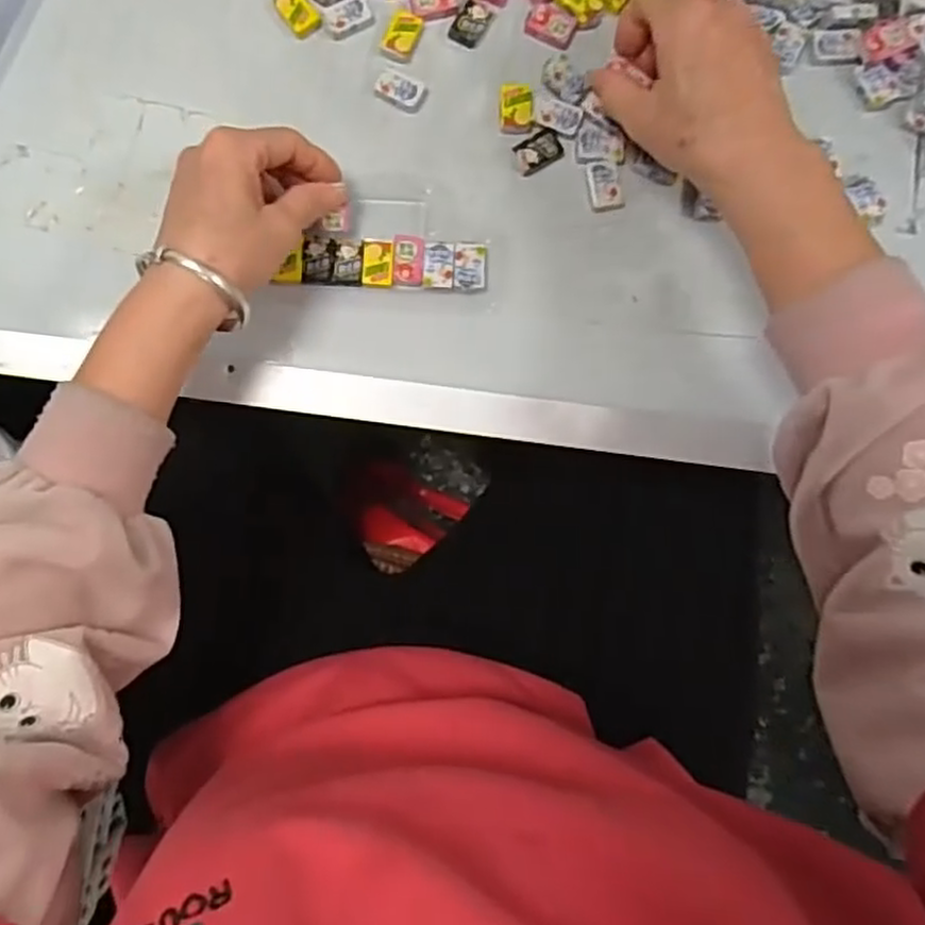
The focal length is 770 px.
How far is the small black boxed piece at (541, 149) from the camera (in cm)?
43.4
